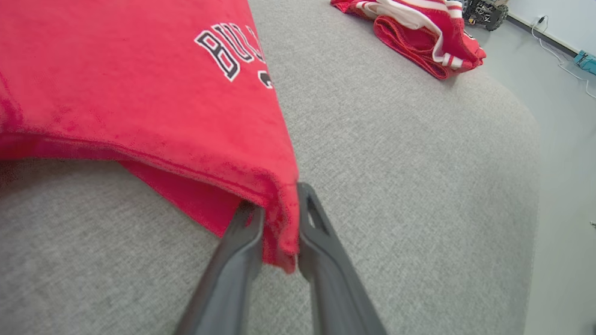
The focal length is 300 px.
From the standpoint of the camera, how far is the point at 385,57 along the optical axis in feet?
1.023

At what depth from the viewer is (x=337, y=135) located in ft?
0.623

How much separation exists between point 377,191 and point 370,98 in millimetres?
98

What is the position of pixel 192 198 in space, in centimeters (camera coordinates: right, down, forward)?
(-4.2, 1.2, 11.4)

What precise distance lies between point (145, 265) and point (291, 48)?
205mm

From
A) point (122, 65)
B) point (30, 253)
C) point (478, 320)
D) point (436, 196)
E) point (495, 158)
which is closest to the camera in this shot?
point (30, 253)

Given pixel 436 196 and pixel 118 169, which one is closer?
pixel 118 169

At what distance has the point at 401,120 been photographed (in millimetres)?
237

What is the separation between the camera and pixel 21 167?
0.098m

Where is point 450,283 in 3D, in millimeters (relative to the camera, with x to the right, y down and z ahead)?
(79, 60, 157)

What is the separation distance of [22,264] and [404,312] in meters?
0.146

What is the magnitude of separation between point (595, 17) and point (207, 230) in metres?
3.671

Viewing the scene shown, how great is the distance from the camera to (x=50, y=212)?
94 mm

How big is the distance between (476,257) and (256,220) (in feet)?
0.499

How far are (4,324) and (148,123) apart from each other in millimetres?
73

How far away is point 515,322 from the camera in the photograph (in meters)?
0.165

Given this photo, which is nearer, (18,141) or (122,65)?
(18,141)

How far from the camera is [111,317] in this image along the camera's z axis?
0.083 m

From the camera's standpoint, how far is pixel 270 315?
0.105m

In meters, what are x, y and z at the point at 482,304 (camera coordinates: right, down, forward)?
(0.098, 0.073, 0.161)

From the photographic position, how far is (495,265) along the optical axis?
18.4 cm

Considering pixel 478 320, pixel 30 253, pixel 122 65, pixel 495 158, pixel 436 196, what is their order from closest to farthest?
pixel 30 253 → pixel 122 65 → pixel 478 320 → pixel 436 196 → pixel 495 158

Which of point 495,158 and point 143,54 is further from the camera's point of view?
point 495,158
